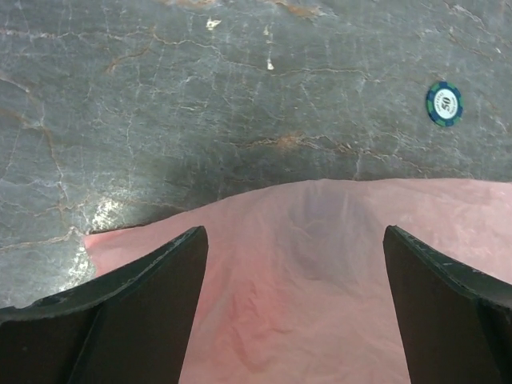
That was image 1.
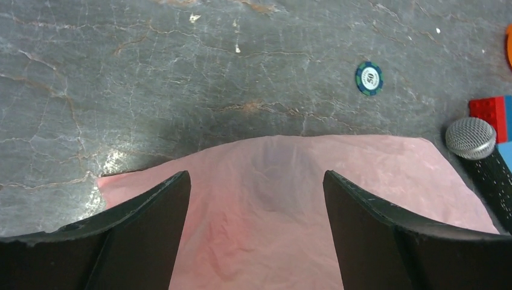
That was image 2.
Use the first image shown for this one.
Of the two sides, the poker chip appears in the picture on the right.
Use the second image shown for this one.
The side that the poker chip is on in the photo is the right.
